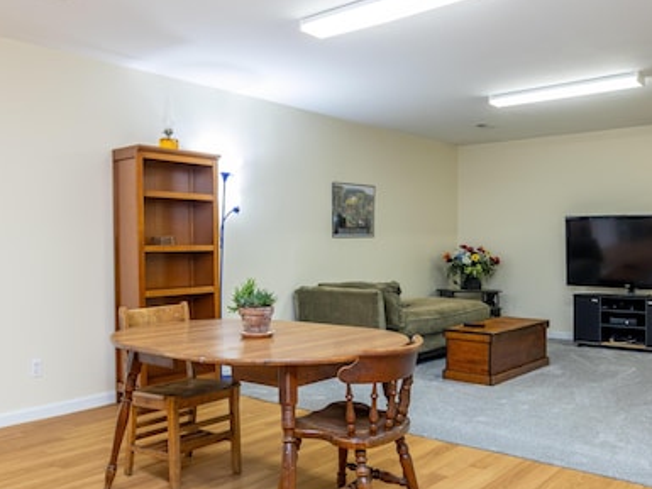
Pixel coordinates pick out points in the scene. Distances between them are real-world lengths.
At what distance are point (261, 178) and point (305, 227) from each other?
0.73 m

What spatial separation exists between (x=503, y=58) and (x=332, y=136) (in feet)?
7.91

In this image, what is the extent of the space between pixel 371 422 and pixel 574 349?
510 centimetres

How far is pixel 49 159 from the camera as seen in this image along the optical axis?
4.35 m

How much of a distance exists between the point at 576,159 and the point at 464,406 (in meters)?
4.35

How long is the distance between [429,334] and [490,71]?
93.5 inches

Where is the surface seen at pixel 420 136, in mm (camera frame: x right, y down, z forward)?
(1147, -1297, 7797)

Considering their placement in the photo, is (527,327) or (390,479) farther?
(527,327)

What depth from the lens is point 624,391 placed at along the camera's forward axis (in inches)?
186

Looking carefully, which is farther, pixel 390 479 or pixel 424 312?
pixel 424 312

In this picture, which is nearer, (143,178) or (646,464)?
(646,464)

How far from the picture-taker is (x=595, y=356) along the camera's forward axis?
6.31 m

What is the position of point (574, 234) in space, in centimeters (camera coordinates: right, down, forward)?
(287, -11, 735)

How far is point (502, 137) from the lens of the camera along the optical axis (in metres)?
7.87

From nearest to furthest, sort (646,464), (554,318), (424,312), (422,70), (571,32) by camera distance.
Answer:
1. (646,464)
2. (571,32)
3. (422,70)
4. (424,312)
5. (554,318)

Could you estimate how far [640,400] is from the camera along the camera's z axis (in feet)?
14.7

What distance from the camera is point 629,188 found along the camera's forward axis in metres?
7.20

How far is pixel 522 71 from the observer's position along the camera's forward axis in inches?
195

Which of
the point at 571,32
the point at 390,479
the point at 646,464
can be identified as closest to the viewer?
the point at 390,479

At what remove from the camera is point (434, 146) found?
26.7 feet

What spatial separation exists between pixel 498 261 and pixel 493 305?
0.63m

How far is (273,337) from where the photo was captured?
2881 millimetres

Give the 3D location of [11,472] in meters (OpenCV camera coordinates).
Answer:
(-1.56, 1.14, 3.21)
